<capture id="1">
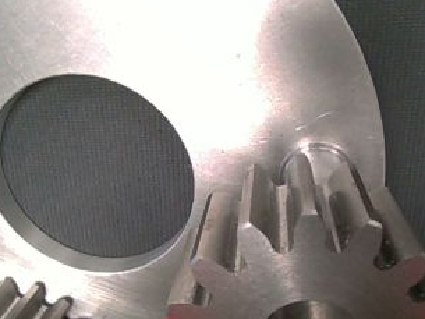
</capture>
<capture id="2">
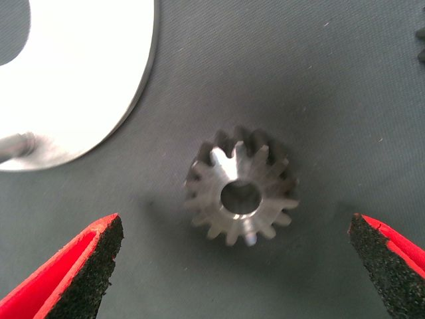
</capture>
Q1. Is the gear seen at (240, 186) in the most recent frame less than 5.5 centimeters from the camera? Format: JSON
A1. {"answer": false}

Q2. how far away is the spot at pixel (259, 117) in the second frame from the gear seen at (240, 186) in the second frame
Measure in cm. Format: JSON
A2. {"answer_cm": 2.9}

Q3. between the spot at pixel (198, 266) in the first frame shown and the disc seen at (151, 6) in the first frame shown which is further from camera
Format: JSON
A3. {"answer": "disc seen at (151, 6) in the first frame shown"}

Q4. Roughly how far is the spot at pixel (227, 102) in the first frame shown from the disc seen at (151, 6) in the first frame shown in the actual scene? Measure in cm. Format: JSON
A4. {"answer_cm": 2.5}

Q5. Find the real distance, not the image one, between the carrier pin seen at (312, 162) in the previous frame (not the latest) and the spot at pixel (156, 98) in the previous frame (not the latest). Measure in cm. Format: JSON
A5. {"answer_cm": 3.6}

